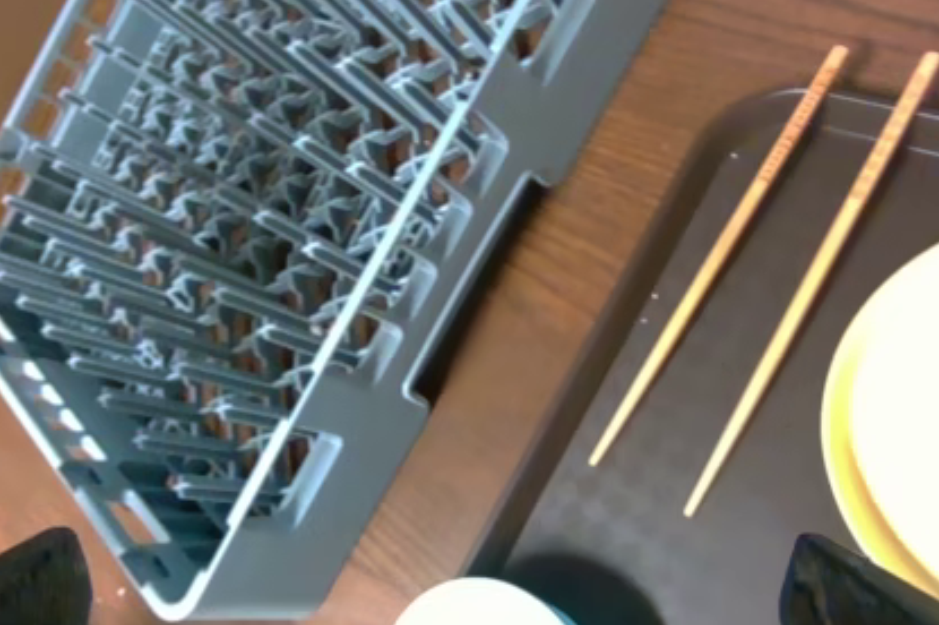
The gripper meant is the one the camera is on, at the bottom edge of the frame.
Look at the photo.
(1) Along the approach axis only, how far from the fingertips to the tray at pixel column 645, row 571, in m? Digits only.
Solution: 0.206
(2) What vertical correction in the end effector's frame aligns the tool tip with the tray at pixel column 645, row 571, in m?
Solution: 0.187 down
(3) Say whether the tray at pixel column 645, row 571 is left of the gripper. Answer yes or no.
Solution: no
